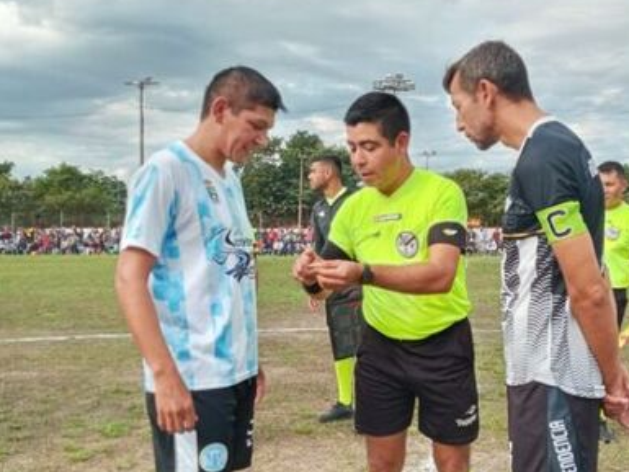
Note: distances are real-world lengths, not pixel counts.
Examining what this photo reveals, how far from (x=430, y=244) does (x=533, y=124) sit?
1.09 metres

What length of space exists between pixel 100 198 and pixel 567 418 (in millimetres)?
81115

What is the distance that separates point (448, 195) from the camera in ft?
12.8

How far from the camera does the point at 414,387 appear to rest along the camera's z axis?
3.90 meters

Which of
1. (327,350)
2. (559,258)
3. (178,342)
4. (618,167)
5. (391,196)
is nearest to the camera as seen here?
(559,258)

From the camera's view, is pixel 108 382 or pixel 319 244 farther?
pixel 108 382

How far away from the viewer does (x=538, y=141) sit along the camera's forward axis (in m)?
2.67

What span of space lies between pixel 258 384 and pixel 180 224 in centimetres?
100

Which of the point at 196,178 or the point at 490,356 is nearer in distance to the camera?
the point at 196,178

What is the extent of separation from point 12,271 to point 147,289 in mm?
32338

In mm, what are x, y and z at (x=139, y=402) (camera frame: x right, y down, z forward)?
(-1936, 1859, 8490)

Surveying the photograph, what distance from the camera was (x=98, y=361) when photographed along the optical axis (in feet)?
36.6

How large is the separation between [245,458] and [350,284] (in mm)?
927

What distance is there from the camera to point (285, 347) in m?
12.3

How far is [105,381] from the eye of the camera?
9765 mm

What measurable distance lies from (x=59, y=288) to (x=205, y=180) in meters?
22.1

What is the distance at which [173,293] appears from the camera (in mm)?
3201

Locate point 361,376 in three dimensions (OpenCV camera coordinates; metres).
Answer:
(0.26, 0.77, 4.06)

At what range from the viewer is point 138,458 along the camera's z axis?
649 centimetres

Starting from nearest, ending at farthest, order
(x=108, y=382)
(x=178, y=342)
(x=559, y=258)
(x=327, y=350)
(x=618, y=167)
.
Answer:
(x=559, y=258) < (x=178, y=342) < (x=618, y=167) < (x=108, y=382) < (x=327, y=350)

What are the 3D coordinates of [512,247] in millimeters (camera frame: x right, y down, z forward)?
(769, 44, 2869)

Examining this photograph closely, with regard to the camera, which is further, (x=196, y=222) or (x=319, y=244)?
(x=319, y=244)

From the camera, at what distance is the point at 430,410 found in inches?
151
